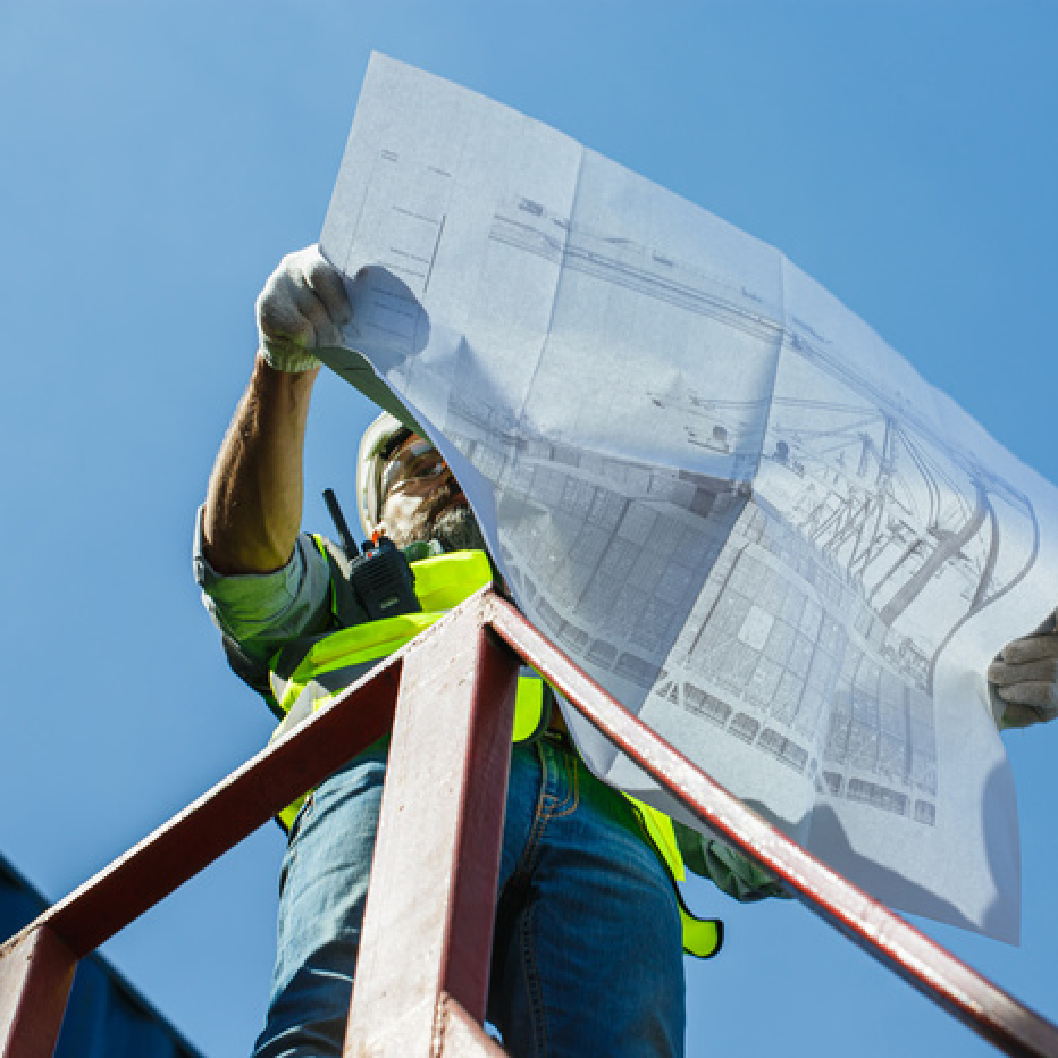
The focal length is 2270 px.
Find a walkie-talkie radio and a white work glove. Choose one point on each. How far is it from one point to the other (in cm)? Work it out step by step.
Walkie-talkie radio: pixel (375, 571), depth ~ 282.4 cm
White work glove: pixel (300, 312), depth ~ 230.7 cm
Gap in the image plane ~ 27.2 cm
Depth gap = 282.4 - 230.7 = 51.7 cm
Total distance = sqrt(gap in the image plane**2 + depth gap**2) = sqrt(27.2**2 + 51.7**2) = 58.4 cm
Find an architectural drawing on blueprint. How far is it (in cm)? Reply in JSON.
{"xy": [709, 486], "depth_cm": 239.7}
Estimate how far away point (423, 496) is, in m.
3.163
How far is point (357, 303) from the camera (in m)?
2.302
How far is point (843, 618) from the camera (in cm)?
248.6
